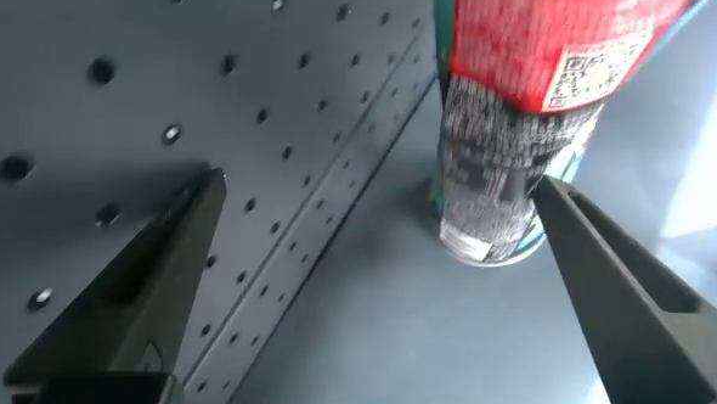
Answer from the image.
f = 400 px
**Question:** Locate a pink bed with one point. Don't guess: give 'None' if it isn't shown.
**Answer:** None

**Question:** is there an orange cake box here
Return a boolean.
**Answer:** false

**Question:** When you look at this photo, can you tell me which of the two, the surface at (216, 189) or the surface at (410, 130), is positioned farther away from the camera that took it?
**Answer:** surface at (410, 130)

